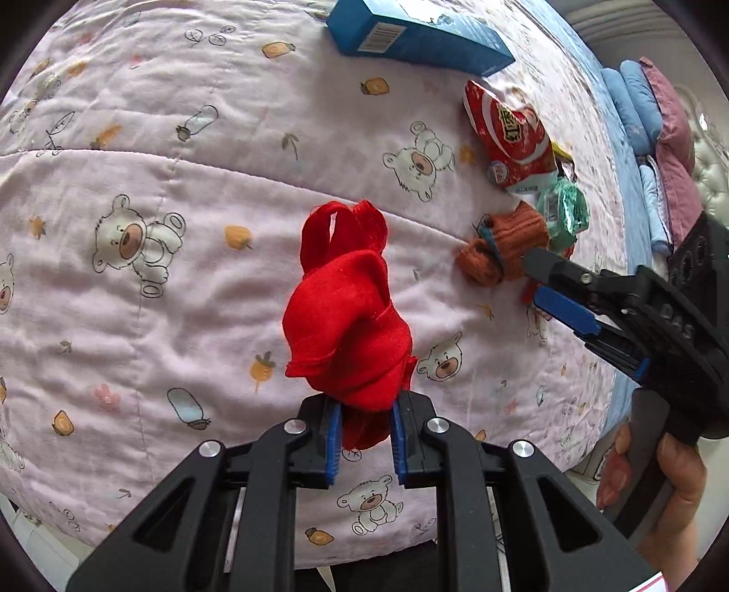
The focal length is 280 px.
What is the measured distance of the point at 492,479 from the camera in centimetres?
6.3

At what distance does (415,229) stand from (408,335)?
9.3 centimetres

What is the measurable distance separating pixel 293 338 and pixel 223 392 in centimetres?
8.1

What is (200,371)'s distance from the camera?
0.12m

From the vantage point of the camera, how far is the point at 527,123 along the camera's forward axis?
15.1 cm

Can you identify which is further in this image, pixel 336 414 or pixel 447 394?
pixel 447 394

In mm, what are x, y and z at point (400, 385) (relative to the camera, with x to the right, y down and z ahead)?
(13, 29, 97)

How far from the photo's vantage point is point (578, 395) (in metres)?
0.30

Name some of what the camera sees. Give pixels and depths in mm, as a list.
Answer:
- bunched red cloth (346, 318): 77 mm
- pink quilt (136, 273): 105 mm
- brown sock (501, 248): 175 mm

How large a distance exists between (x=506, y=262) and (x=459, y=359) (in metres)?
0.08

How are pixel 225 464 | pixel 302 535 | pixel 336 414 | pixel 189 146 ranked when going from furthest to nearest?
1. pixel 302 535
2. pixel 189 146
3. pixel 336 414
4. pixel 225 464

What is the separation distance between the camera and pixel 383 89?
0.506ft

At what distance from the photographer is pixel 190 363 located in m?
0.12

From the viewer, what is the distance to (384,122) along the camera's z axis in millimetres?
156

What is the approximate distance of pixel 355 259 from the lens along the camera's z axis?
0.08 meters

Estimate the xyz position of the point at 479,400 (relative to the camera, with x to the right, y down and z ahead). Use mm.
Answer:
(93, 79, 207)

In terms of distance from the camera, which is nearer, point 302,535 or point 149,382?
point 149,382

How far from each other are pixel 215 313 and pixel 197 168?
7.7cm
